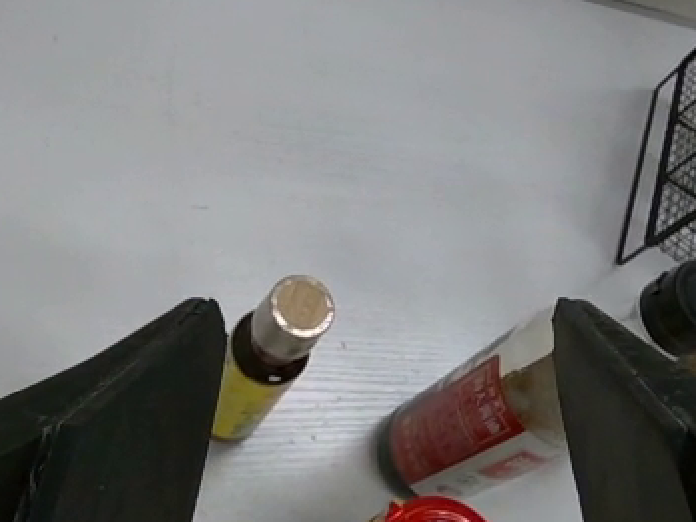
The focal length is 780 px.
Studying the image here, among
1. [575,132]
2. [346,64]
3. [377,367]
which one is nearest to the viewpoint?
[377,367]

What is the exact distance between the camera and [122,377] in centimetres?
10.5

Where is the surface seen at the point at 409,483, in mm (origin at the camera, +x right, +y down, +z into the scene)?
(35, 122, 433)

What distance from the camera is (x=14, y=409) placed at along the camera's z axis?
0.315 feet

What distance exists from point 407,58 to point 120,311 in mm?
304

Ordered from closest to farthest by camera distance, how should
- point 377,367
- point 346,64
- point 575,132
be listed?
1. point 377,367
2. point 346,64
3. point 575,132

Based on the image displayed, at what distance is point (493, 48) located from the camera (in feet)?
2.140

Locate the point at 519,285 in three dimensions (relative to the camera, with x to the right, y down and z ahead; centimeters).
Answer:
(12.4, 1.8, 55.3)

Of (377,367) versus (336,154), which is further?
(336,154)

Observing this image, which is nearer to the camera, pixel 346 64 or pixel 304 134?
pixel 304 134

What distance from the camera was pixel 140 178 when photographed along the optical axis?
1.597 feet

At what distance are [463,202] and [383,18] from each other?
0.170 m

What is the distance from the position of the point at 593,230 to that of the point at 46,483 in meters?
0.569

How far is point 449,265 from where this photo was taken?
1.768 feet

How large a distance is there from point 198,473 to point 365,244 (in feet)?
1.287

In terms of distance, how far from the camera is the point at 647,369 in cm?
10.1

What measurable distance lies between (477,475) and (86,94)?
1.079ft

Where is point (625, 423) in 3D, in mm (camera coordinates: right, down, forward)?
(35, 20, 96)

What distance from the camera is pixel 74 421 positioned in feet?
0.299

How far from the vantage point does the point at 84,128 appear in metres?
0.488

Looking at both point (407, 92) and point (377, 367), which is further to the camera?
point (407, 92)

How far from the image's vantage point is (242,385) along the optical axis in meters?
0.357

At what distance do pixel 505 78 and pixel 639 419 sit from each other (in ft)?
1.923
